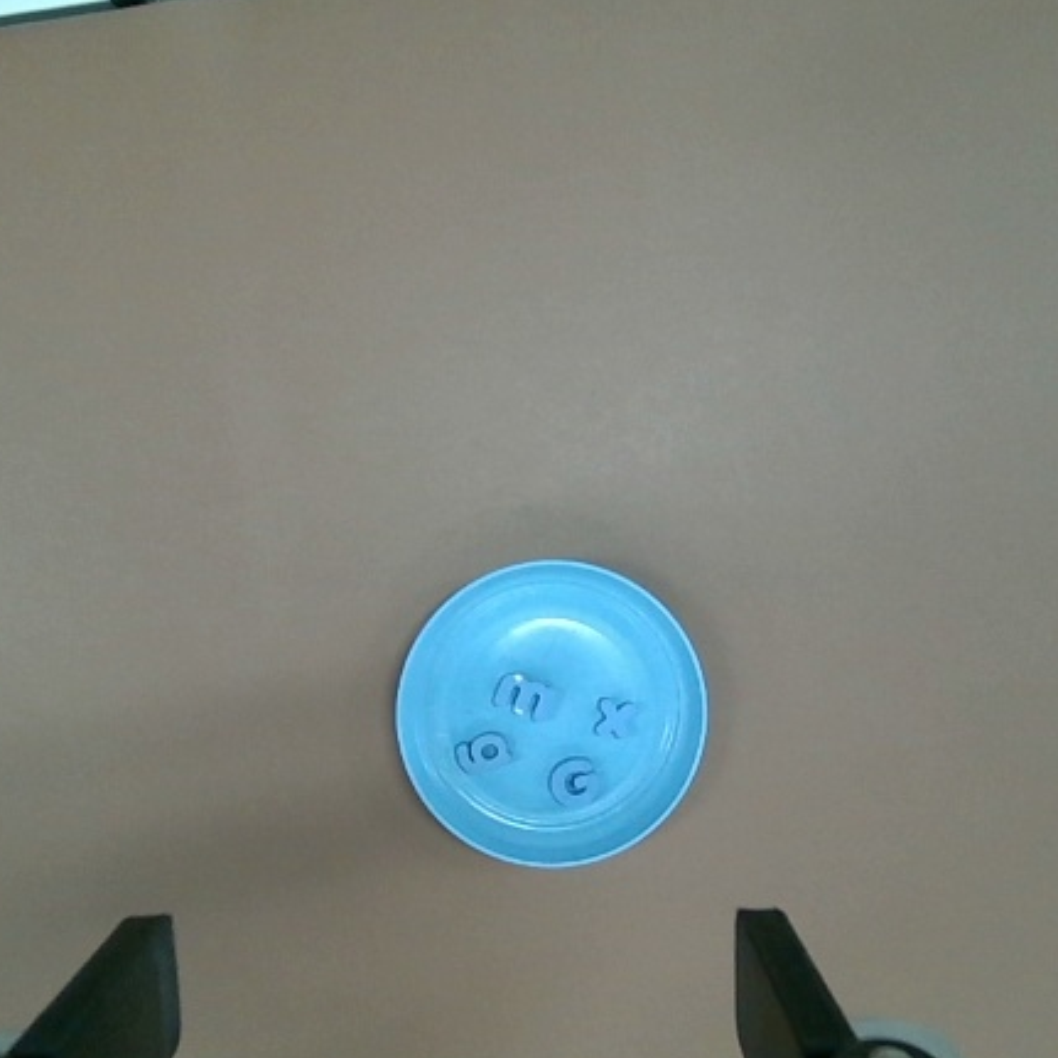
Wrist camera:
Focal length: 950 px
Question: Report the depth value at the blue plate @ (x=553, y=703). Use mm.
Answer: Around 624 mm

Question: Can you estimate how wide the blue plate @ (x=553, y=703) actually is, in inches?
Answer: Around 7.7 in

